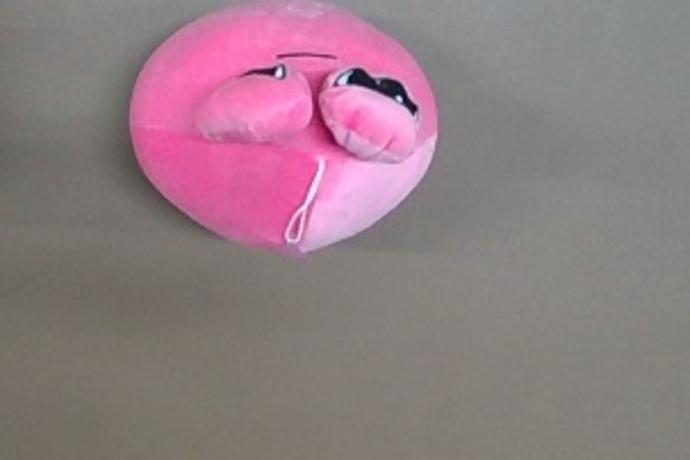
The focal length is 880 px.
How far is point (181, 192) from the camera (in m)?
0.533
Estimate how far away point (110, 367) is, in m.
0.664
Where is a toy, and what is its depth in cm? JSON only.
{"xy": [285, 119], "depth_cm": 42.8}
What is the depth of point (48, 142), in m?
0.623
